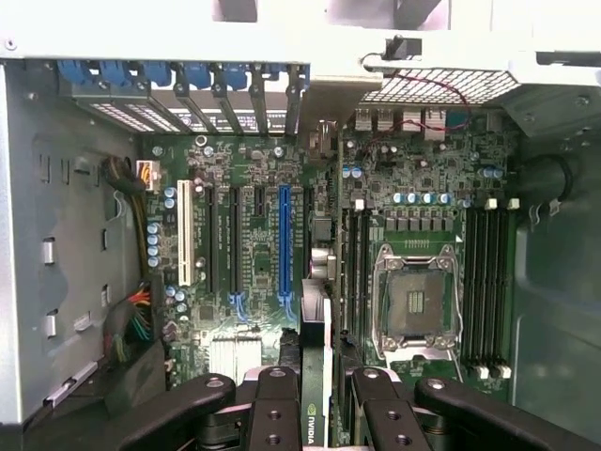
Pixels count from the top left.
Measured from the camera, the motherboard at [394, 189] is 13 inches away.
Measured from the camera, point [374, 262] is 13 inches away.
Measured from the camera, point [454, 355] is 12 inches away.
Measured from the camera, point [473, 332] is 13 inches away.
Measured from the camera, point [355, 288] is 13 inches away.
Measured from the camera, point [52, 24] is 6 inches away.
